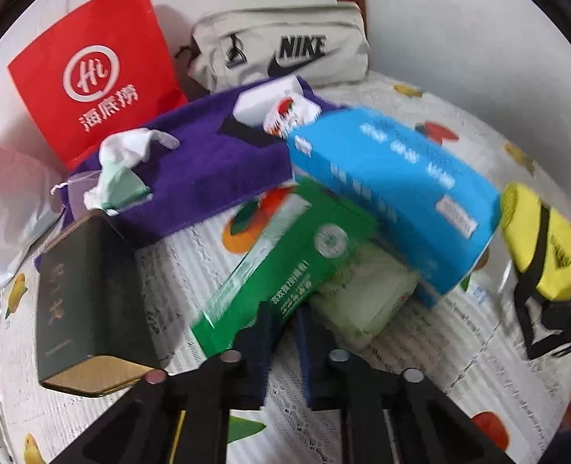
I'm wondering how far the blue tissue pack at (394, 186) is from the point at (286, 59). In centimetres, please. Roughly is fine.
Roughly 32 centimetres.
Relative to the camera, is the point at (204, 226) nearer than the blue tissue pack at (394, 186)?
No.
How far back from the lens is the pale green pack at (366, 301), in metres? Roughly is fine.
Estimated at 0.12 metres.
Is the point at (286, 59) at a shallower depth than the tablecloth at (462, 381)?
No.
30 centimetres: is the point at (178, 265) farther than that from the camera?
No.
